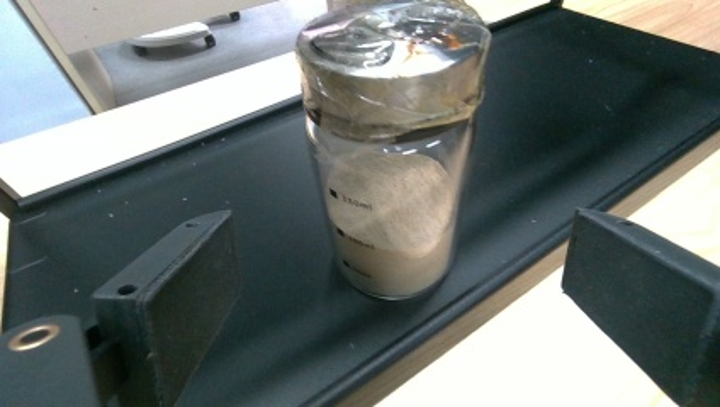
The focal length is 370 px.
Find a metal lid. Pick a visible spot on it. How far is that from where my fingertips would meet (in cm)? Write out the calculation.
Where the fingertips would meet: at (391, 228), depth ≈ 11.4 cm
Metal lid: at (391, 55), depth ≈ 9.3 cm
Ahead = object depth − fingertip depth = 9.3 − 11.4 = -2.1 cm
Right of the fingertips ≈ -0.2 cm
Down from the fingertips ≈ -4.5 cm
Straight-line distance = √(ahead² + right² + down²) = √((-2.1)² + (-0.2)² + (-4.5)²) = 5.0 cm
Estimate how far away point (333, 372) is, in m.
0.14
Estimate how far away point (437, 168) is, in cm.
11.2
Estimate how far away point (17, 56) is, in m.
1.01
